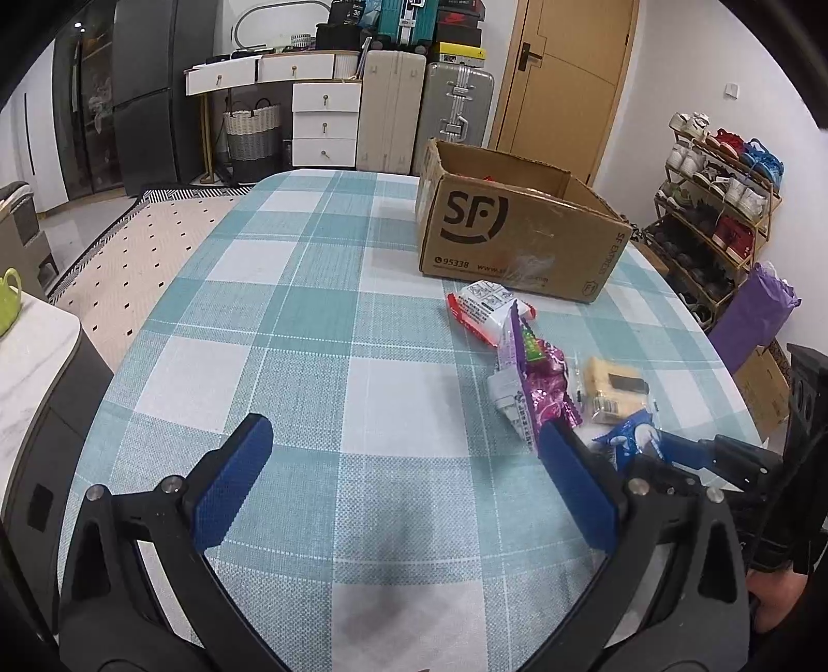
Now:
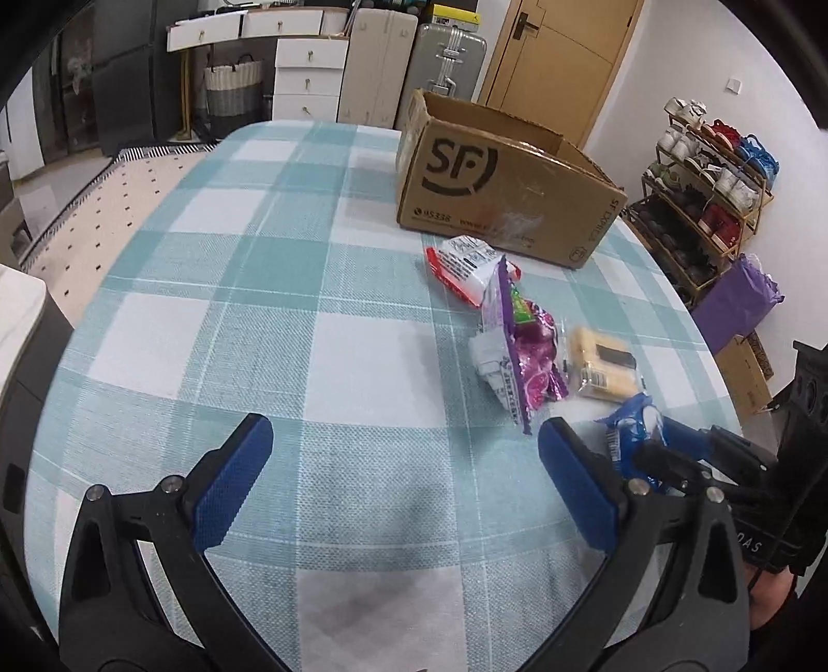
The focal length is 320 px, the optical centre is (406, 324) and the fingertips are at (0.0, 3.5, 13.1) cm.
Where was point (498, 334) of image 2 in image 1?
[512, 372]
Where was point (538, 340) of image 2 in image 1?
[550, 375]
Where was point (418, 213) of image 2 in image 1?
[439, 261]
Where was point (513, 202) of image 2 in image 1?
[525, 246]
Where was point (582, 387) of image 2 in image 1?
[595, 415]
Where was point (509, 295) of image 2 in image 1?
[521, 336]
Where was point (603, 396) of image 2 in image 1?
[615, 421]
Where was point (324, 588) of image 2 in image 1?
[355, 600]
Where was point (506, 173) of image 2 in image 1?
[517, 219]
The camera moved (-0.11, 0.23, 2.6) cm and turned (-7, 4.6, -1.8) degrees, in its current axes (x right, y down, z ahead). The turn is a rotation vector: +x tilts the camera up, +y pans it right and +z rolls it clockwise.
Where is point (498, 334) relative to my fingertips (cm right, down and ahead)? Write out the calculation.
Match in image 1: (512, 372)
Lens distortion: too large to triangulate
Depth by eye ≈ 18.5 cm
Right of the camera ≈ 5.5 cm
Down from the camera ≈ 0.6 cm
Offset = (right, down, depth) − fingertips = (5.5, 0.6, 18.5) − (0.0, 3.5, 13.1) = (5.5, -2.9, 5.4) cm
If I closed now, would that point be between the fingertips? no
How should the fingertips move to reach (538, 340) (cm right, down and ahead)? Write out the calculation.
Match in image 1: (550, 375)
Lens distortion: too large to triangulate
Depth by eye ≈ 19.4 cm
Right of the camera ≈ 8.6 cm
Down from the camera ≈ 1.0 cm
Offset = (right, down, depth) − fingertips = (8.6, 1.0, 19.4) − (0.0, 3.5, 13.1) = (8.6, -2.5, 6.3) cm
If I closed now, would that point be between the fingertips? no
